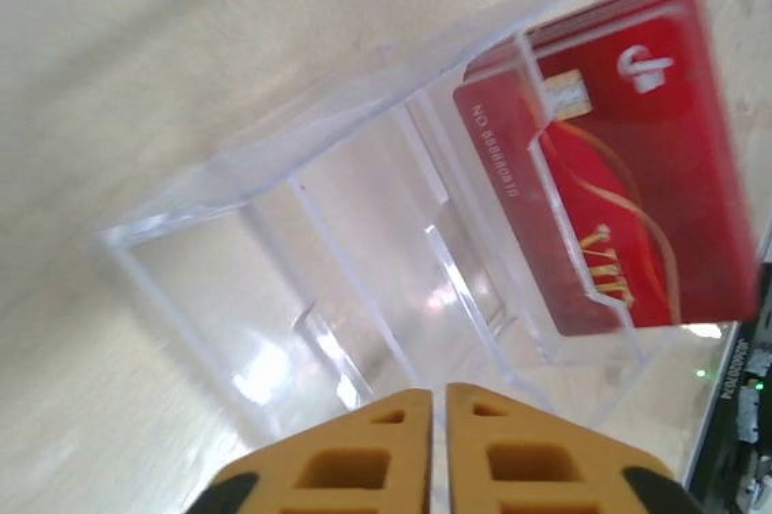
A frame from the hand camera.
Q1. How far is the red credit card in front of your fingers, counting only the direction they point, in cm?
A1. 4.9 cm

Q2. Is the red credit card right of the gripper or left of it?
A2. right

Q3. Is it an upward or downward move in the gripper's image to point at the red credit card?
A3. up

